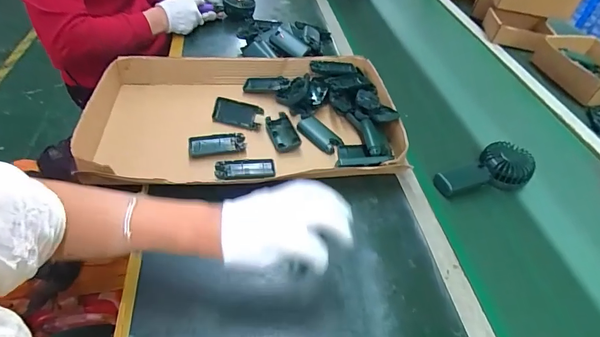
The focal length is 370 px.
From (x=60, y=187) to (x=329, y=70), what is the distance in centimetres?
51.8

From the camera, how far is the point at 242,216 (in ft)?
1.322

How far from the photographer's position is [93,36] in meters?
0.798

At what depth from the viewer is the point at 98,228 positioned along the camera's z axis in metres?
0.398

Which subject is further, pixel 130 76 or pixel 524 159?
pixel 130 76

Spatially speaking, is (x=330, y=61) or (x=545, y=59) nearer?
(x=330, y=61)

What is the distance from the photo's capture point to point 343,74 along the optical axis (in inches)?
29.38

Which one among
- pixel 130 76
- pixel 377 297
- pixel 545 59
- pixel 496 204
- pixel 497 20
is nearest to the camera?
pixel 377 297

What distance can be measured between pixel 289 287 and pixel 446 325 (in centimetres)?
19.4

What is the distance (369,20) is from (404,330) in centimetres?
107.0

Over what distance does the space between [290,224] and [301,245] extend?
2.5 centimetres

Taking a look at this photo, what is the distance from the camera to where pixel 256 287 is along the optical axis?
1.563ft

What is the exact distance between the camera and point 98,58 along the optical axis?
85.5 centimetres

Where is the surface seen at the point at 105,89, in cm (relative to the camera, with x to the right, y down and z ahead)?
(-38.0, -15.4, 73.2)

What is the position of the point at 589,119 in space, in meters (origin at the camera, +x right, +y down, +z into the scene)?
(0.637, -0.108, 0.823)

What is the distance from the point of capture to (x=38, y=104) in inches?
68.50

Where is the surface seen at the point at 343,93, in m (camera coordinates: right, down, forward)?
(0.087, -0.150, 0.747)

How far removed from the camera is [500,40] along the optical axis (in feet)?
3.349

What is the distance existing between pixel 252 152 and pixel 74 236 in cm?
30.6

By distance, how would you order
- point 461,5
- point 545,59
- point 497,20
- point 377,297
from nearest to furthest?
1. point 377,297
2. point 545,59
3. point 497,20
4. point 461,5

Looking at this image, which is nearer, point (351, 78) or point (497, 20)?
point (351, 78)

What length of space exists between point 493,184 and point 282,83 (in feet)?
1.418

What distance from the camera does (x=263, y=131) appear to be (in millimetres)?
677
